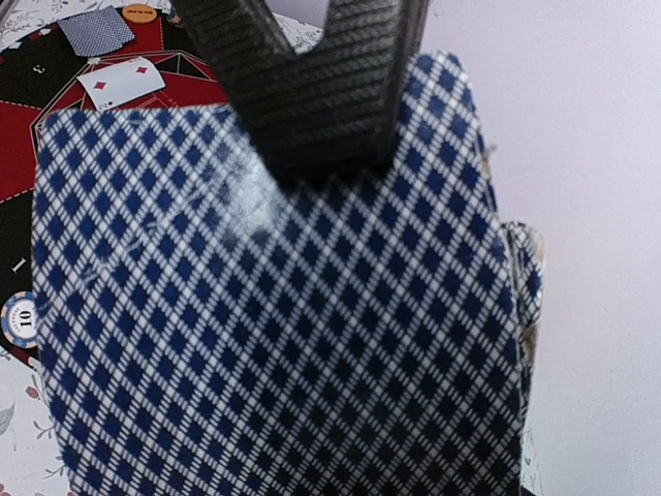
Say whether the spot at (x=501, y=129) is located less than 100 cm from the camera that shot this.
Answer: Yes.
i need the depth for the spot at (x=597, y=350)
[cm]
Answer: 39.0
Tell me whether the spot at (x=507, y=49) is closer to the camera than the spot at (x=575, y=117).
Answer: No.
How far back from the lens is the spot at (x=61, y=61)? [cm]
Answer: 26.3
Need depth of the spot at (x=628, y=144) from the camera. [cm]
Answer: 35.2
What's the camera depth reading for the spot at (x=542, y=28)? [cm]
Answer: 42.9
